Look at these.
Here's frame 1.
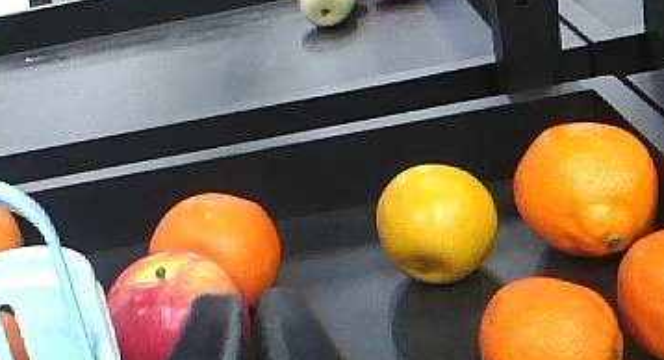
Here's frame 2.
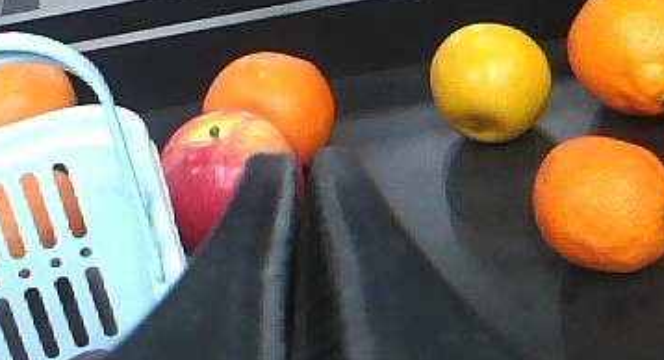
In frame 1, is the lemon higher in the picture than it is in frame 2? No
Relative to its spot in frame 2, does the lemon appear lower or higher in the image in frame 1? Lower
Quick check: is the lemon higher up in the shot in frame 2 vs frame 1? Yes
